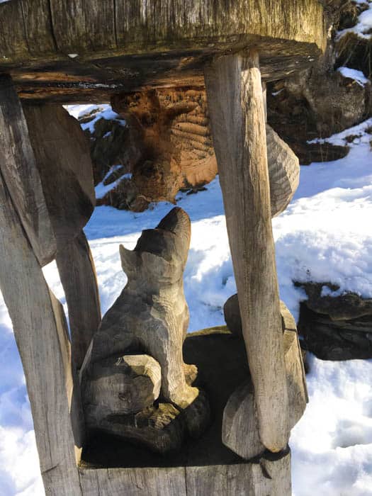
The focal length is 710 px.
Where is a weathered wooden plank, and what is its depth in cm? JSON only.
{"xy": [251, 230], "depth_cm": 121.9}
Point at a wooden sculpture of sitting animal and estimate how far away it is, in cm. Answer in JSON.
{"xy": [144, 333], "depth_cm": 138.9}
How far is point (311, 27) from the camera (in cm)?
115.7
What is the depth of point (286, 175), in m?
1.368
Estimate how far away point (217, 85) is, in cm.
118.4
